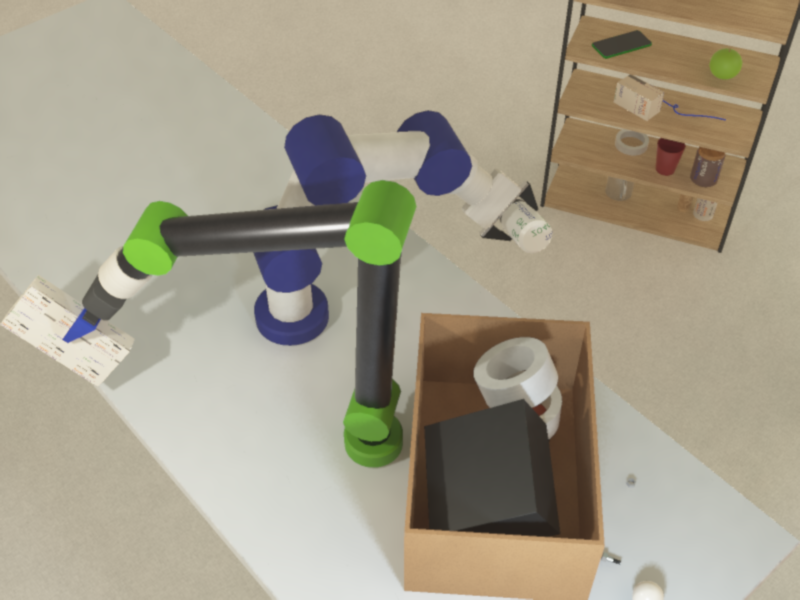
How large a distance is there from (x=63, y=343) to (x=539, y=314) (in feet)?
5.407

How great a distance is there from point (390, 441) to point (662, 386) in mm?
1398

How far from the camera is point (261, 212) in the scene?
4.363ft

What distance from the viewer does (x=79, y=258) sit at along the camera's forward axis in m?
1.907

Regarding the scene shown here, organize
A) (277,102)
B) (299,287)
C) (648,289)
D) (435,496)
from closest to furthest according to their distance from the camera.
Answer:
(435,496), (299,287), (648,289), (277,102)

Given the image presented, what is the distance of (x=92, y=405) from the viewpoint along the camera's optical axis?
9.027 ft

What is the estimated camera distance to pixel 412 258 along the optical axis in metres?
1.905

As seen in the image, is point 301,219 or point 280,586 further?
point 280,586

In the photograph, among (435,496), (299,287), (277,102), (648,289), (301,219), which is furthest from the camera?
(277,102)

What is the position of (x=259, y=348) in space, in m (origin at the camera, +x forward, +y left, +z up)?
(1.764, 0.241, -0.083)

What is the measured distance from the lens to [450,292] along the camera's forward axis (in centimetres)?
184.9

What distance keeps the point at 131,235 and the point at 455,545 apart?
0.604 meters

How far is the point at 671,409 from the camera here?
2740mm

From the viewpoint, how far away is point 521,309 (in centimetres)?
297.4

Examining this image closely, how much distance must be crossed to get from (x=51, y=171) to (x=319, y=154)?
2.639ft

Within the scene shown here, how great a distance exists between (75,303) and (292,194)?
0.376m

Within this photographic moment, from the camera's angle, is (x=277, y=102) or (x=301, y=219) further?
(x=277, y=102)

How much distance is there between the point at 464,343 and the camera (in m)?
1.632

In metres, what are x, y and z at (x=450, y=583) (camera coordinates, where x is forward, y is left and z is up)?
(1.441, -0.071, -0.397)

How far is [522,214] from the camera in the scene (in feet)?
5.967

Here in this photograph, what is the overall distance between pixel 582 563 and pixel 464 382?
0.423 metres

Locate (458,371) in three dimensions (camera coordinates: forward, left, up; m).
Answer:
(1.688, -0.096, -0.117)

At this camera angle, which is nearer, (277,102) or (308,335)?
(308,335)
